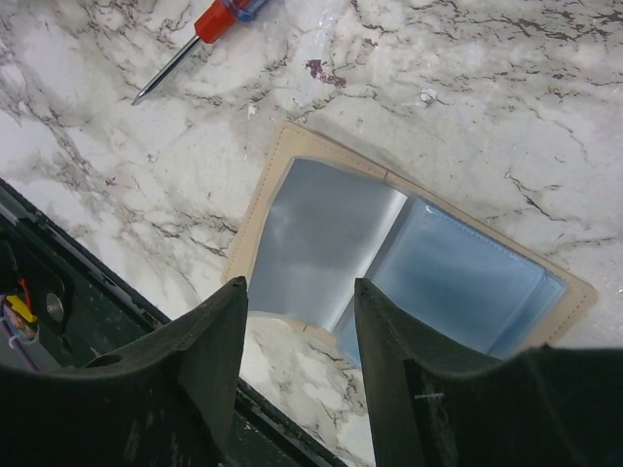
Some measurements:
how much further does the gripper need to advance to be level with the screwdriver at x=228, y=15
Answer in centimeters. 13.2 cm
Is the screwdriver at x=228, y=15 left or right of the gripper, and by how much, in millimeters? 38 mm to the left
